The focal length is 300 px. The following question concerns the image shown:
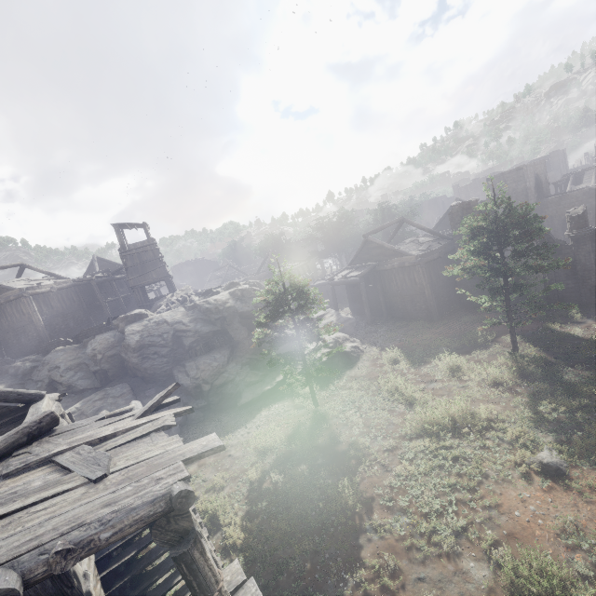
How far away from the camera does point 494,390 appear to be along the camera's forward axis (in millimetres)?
13500

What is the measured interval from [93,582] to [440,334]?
2078 centimetres

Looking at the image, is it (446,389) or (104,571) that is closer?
(104,571)

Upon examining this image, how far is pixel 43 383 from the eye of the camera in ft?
72.7

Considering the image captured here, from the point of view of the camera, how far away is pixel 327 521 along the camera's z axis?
938cm

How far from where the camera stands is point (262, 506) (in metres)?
10.5

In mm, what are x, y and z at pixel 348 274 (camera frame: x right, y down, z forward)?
(4875, -2281, 28625)

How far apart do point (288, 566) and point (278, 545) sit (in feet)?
2.29

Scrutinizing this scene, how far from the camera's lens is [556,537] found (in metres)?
7.41

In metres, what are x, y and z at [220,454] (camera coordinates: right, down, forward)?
(-3.67, 7.41, 14.07)

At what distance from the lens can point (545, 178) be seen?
37219 millimetres

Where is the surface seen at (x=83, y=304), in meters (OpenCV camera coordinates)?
(-22.36, 0.63, 31.05)

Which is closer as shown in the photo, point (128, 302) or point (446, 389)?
point (446, 389)

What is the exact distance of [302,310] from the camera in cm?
1398

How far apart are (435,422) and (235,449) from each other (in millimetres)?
9117

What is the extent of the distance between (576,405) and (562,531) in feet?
18.4

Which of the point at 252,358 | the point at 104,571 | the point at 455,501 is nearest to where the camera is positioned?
the point at 104,571

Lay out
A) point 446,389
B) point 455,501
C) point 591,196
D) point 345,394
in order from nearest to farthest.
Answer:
point 455,501 → point 446,389 → point 345,394 → point 591,196

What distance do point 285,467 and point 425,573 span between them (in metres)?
6.03

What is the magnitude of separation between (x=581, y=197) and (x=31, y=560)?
152 ft

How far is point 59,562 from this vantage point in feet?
11.6

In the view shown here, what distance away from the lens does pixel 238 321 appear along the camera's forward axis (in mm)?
21500
